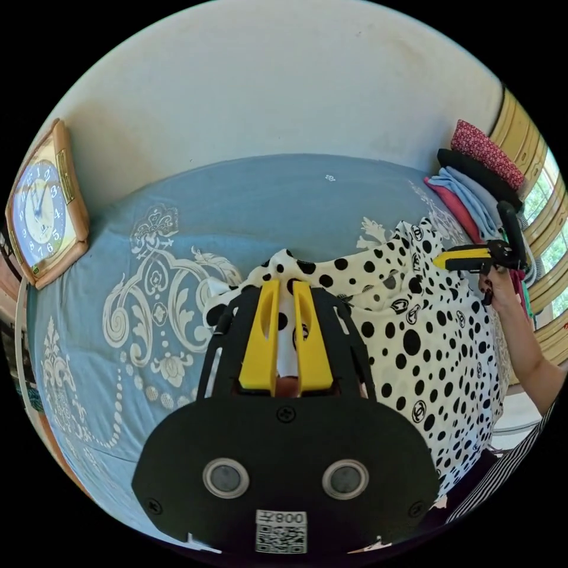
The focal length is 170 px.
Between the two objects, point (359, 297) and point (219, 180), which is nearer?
point (359, 297)

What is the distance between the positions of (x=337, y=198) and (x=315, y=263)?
180 millimetres

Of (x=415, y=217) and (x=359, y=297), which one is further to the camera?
(x=415, y=217)

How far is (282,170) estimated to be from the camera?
32.6 cm

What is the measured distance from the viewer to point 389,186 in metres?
0.374

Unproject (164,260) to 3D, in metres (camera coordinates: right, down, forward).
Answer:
(-0.188, -0.043, 0.216)

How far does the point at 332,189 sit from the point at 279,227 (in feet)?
0.563

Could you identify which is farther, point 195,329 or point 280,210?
point 280,210

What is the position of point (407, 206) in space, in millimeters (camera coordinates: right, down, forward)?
(335, -225, 349)

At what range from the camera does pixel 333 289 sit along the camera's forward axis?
0.221 metres

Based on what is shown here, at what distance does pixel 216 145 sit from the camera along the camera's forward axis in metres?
0.291

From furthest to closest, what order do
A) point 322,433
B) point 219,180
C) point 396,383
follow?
point 219,180 > point 396,383 > point 322,433

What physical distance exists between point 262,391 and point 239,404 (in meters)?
0.014

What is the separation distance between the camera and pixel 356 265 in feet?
0.773

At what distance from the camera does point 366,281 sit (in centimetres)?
23.3

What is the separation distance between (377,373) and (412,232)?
289mm

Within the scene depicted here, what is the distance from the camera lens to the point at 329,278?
0.225m

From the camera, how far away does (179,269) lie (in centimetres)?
21.4

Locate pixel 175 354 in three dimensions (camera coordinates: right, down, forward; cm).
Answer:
(-13.8, 8.2, 17.2)

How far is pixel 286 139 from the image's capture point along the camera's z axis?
0.335 metres

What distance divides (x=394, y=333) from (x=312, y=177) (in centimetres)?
35.3

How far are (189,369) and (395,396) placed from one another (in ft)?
0.901

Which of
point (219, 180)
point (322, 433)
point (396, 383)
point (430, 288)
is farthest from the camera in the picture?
point (219, 180)
